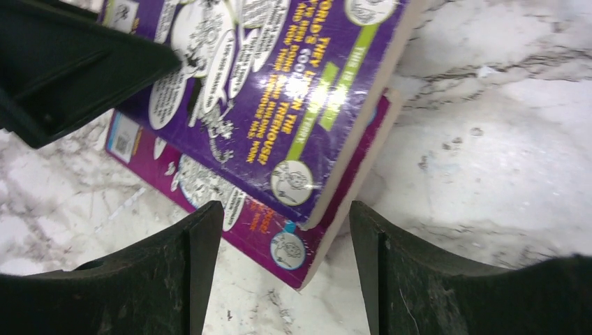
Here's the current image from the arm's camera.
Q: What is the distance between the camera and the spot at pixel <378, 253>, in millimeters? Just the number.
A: 98
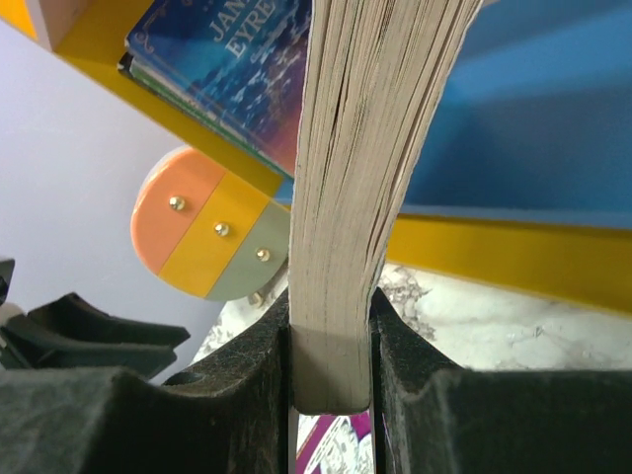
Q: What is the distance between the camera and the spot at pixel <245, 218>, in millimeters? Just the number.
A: 676
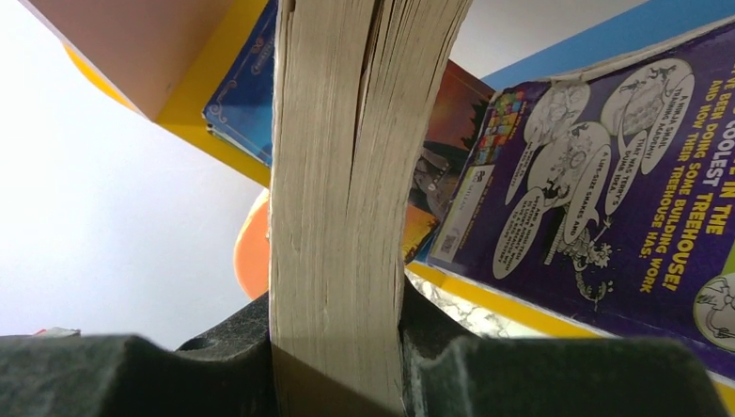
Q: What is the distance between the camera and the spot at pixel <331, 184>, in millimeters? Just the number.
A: 76
